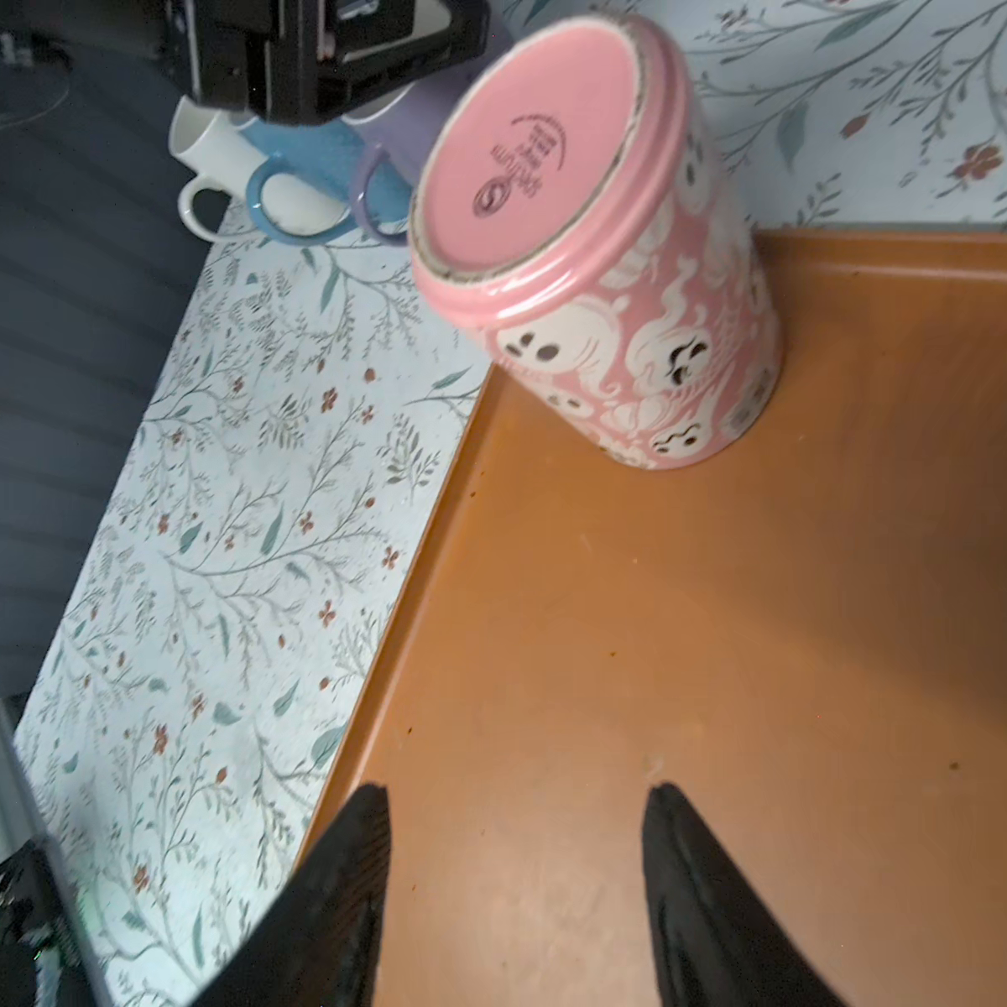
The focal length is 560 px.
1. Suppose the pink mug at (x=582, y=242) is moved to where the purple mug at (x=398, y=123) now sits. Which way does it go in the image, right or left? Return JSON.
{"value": "left"}
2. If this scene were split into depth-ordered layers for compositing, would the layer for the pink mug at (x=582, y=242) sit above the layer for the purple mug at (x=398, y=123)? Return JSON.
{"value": "yes"}
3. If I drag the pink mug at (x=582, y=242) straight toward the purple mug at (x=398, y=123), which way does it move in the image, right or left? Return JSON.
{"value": "left"}
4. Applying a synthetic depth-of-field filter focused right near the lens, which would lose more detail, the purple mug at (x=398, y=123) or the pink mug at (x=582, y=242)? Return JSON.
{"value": "the purple mug"}
